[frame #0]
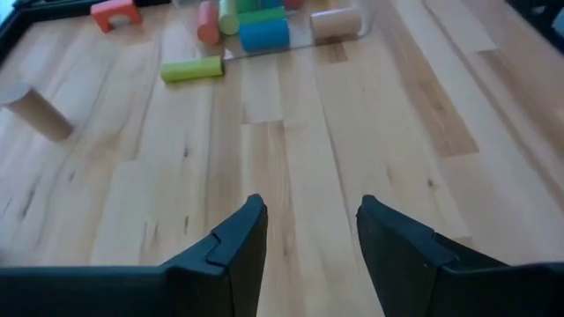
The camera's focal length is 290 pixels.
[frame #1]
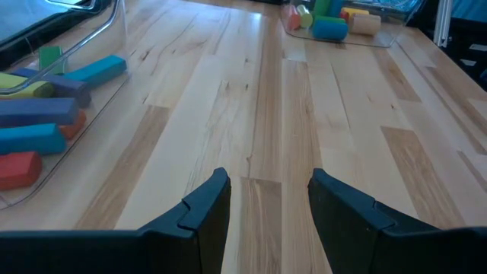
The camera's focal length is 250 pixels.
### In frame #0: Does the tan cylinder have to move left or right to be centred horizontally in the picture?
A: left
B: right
B

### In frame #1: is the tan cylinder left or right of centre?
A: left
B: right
B

